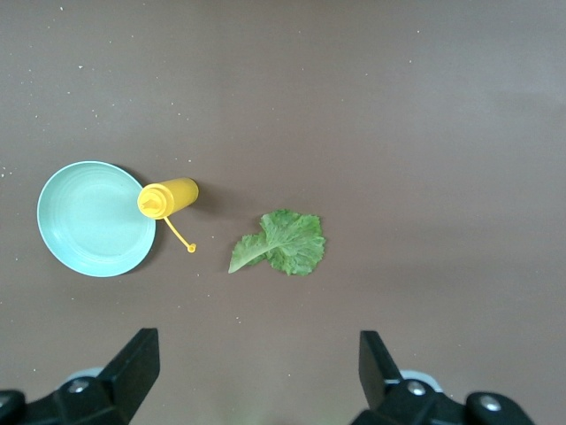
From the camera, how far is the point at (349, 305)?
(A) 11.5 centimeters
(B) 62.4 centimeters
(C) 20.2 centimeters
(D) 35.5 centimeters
B
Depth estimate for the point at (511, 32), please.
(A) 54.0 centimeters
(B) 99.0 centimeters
A
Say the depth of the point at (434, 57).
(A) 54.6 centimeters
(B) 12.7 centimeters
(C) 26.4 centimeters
A
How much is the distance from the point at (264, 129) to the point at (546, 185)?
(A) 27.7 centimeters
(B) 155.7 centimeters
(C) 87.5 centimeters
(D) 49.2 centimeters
D
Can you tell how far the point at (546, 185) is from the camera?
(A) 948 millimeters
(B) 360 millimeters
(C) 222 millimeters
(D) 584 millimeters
D
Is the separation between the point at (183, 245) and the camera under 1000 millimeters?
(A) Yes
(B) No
A
